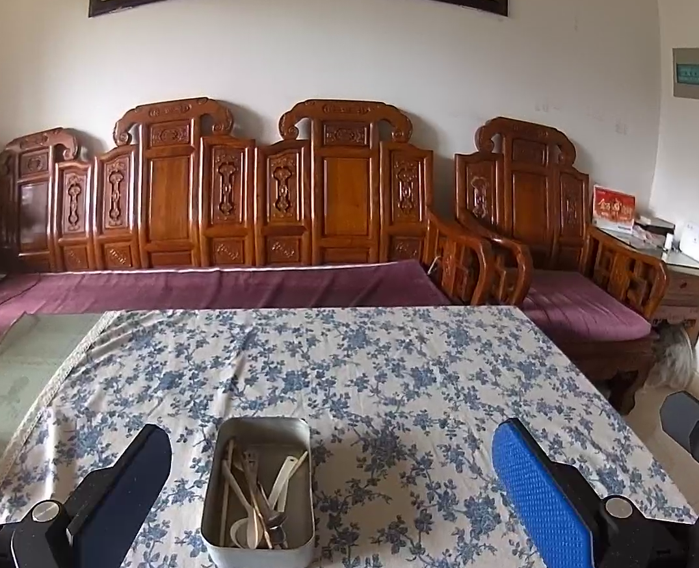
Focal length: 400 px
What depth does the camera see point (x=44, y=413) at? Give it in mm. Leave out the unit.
521

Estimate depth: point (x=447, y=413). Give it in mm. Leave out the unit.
623

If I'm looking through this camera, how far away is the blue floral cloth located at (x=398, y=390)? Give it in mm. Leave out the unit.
676

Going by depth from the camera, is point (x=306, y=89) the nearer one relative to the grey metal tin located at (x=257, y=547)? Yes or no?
No.

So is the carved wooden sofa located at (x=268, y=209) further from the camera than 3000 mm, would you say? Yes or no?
No.

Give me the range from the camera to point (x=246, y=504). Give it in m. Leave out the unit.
0.409

